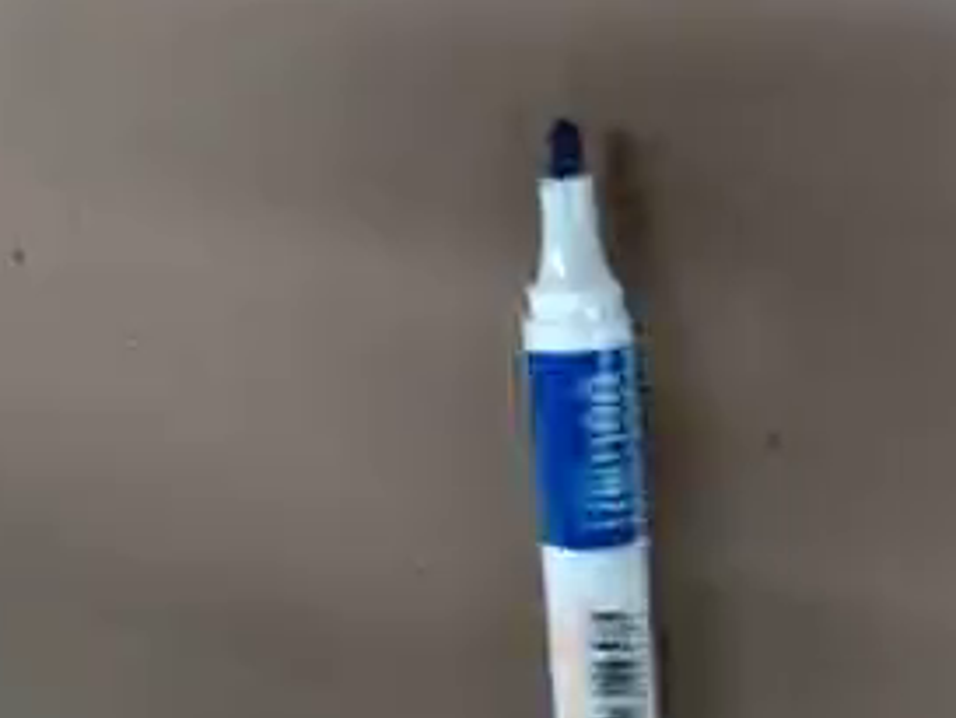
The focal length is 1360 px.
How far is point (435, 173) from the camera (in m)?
0.195
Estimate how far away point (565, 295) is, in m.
0.182
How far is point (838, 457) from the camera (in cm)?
18.8
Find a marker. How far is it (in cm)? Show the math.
Position in the image: (590, 579)
Edges: (545, 577), (650, 568)
Size in pixels = sqrt((650 - 545)^2 + (577 - 568)^2) = 105 px
Physical size: about 1.5 cm
Distance = focal length * physical size / size in pixels = 1360 * 1.5 / 105 = 19.4 cm
